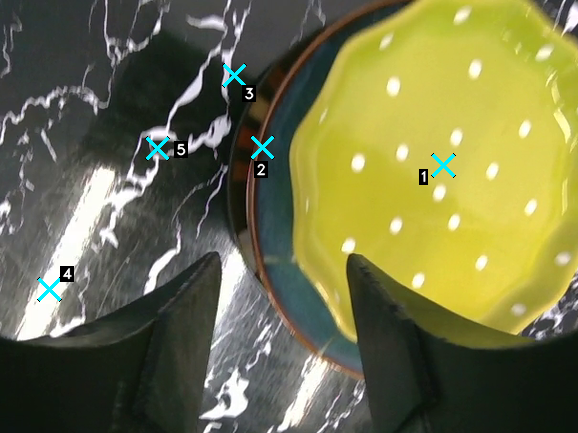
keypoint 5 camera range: 23.1 centimeters
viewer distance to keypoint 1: 20.3 centimeters
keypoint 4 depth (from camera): 23.0 centimeters
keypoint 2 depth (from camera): 17.3 centimeters
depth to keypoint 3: 23.5 centimeters
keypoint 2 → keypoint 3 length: 8.7 centimeters
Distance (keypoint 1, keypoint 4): 24.6 centimeters
